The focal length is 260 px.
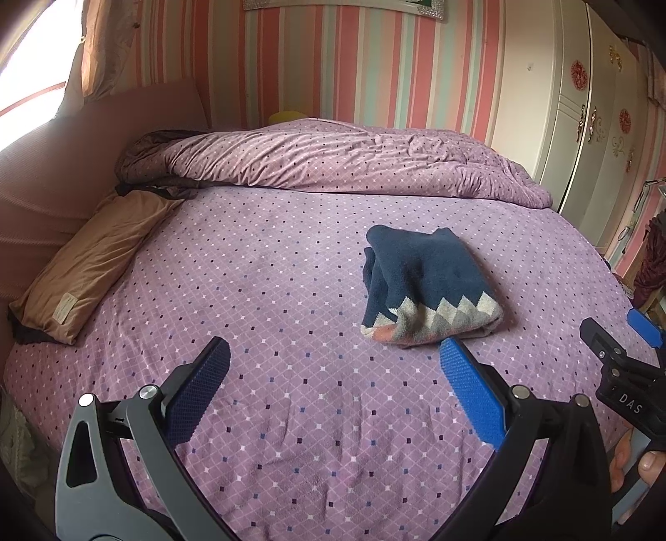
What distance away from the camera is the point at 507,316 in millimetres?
490

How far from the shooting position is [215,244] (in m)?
0.67

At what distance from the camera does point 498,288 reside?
563 millimetres

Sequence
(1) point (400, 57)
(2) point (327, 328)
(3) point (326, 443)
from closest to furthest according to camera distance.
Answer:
(3) point (326, 443) < (2) point (327, 328) < (1) point (400, 57)

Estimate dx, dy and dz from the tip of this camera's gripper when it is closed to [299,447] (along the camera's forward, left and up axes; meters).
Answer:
(0.165, 0.047, -0.219)

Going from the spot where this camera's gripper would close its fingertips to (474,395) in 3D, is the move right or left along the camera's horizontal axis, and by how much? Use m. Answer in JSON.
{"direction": "right", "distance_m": 0.054}

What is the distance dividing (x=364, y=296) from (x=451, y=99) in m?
1.78

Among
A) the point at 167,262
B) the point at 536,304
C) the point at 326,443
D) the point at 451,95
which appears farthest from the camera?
the point at 451,95

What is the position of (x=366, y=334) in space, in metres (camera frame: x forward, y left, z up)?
(0.426, -0.057, -0.114)

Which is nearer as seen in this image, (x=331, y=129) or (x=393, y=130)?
(x=331, y=129)

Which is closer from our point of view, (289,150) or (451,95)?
(289,150)

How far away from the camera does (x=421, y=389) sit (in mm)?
371

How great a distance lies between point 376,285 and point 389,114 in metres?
1.60

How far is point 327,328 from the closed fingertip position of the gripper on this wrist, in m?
0.34

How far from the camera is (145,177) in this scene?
85.0 centimetres

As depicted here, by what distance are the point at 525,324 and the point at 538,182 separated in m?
1.33

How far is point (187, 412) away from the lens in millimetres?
69

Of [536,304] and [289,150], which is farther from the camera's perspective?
[289,150]

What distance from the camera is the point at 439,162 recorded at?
98.7 centimetres

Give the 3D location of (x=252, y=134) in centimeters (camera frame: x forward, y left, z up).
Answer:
(92.0, 32.9, 54.3)

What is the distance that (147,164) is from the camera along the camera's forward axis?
32.71 inches

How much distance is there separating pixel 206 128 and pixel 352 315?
1.85 m

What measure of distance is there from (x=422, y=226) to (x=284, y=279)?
46.2 centimetres

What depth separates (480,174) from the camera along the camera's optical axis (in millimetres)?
945

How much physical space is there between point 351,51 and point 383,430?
1943 millimetres

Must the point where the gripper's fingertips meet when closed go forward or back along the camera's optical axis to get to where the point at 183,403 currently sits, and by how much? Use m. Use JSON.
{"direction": "back", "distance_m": 0.063}

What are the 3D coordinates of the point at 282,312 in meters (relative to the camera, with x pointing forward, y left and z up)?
(0.494, 0.099, -0.088)
